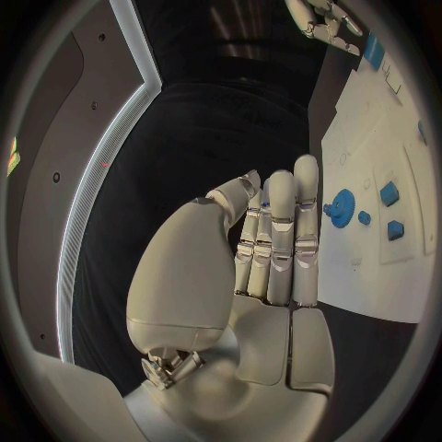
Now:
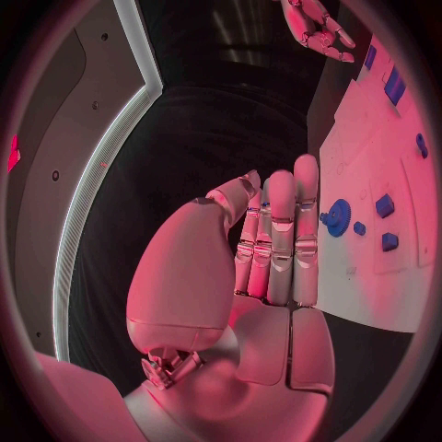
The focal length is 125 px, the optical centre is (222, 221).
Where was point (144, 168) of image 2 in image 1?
[144, 166]
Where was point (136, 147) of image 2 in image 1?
[136, 146]
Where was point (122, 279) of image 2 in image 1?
[125, 278]
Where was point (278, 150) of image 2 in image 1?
[279, 144]
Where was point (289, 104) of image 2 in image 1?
[289, 97]
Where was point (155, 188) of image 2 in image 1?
[156, 186]
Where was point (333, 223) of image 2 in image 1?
[337, 214]
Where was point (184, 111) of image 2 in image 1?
[184, 108]
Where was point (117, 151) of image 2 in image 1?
[117, 151]
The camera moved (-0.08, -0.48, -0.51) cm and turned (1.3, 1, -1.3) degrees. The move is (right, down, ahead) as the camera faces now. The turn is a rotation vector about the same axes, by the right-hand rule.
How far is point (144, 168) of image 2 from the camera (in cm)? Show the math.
Same point in image 1: (144, 166)
Lens distortion: too large to triangulate
Estimated depth ≈ 79.7 cm
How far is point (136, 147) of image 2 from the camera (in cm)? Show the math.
Same point in image 1: (136, 146)
Lens distortion: too large to triangulate
Estimated depth ≈ 86.6 cm
